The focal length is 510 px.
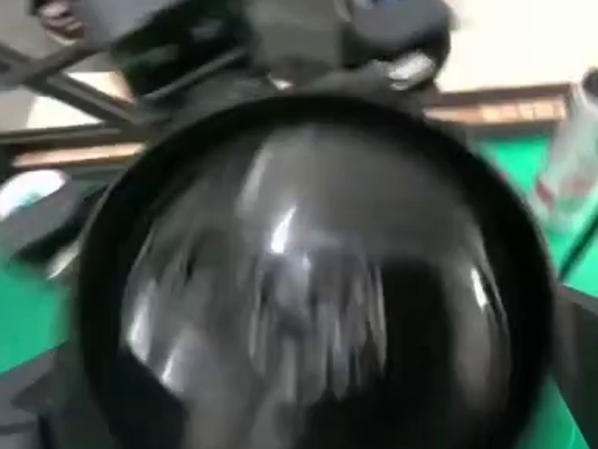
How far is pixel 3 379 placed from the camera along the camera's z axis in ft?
0.222

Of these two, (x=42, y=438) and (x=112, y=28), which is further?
(x=112, y=28)

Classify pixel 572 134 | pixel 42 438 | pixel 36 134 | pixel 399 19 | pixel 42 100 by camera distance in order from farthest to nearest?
pixel 42 100 → pixel 36 134 → pixel 572 134 → pixel 399 19 → pixel 42 438

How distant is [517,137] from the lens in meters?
0.527

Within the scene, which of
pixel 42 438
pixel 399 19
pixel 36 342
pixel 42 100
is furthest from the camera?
pixel 42 100

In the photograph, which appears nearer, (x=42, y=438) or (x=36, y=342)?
(x=42, y=438)

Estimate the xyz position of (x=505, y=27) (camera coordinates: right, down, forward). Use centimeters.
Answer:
(79.3, -75.6, 187.8)

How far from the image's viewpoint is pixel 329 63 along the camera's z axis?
192 millimetres

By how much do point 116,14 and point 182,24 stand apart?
21mm

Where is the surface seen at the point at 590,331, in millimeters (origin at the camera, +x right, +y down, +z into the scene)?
(52, 19, 85)

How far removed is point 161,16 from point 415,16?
95mm

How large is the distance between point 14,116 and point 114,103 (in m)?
0.201

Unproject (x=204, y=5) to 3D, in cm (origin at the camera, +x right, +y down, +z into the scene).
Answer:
(-2.9, -6.9, 16.1)

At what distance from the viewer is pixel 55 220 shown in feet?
0.590

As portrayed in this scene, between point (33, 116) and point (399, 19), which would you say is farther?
point (33, 116)

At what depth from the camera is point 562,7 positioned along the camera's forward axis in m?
1.914

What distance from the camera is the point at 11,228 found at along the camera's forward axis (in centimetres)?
18.0

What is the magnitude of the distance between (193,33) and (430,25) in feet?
0.293

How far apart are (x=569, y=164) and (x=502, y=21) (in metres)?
1.762

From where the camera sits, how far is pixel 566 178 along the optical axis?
0.412 m

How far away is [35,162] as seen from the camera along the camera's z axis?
1.869 ft

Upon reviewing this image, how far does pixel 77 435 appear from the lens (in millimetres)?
65

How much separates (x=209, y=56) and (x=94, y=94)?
14.13 inches
